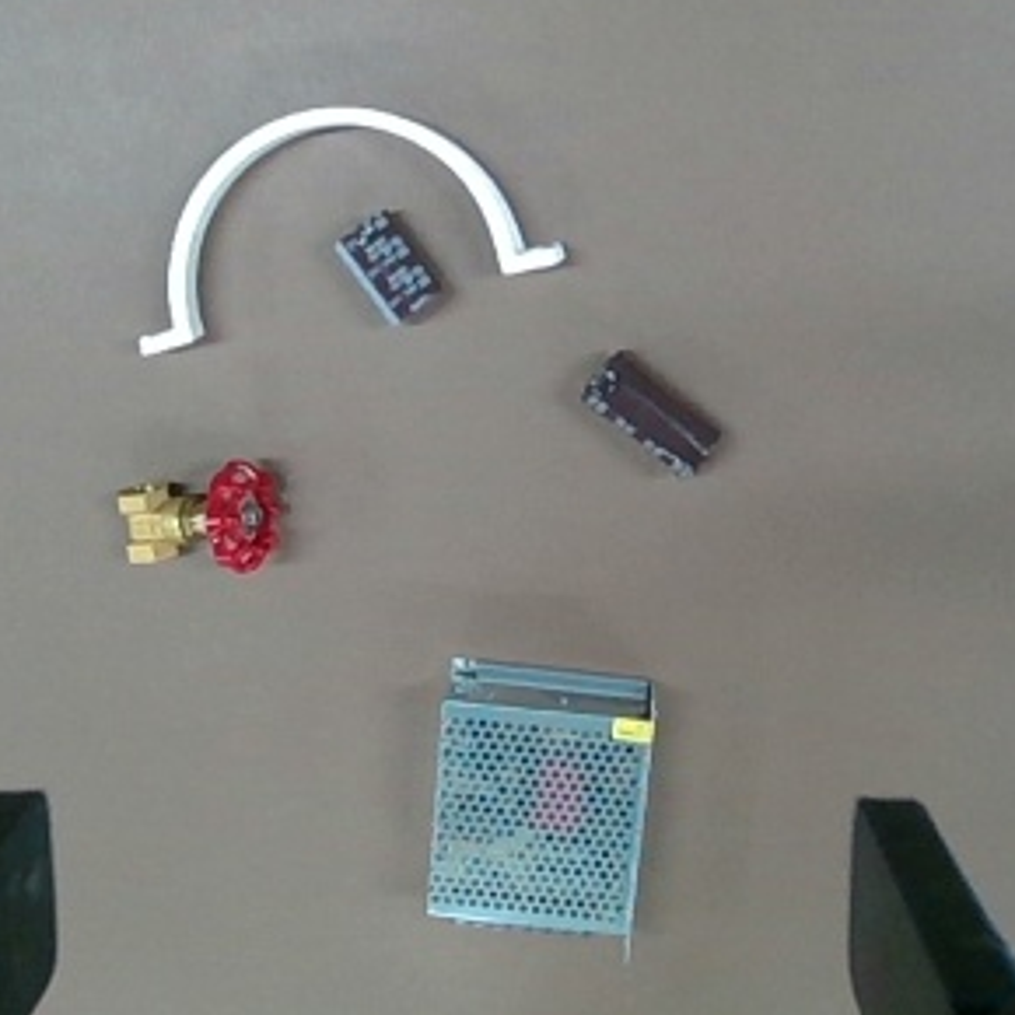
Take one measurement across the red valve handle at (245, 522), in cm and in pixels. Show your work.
True size ≈ 5.0 cm
Edge pixels: (245, 463), (245, 572)
Size in the image = 572 - 463 = 109 px
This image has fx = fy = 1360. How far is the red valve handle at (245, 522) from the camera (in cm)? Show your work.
Depth = focal length · true size / size in the image = 1360 · 5.0 / 109 = 62.4 cm
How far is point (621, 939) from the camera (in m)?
0.683
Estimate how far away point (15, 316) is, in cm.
65.2
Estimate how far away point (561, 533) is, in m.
0.655
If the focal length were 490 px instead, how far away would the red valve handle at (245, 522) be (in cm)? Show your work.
Depth = focal length · true size / size in the image = 490 · 5.0 / 109 = 22.5 cm
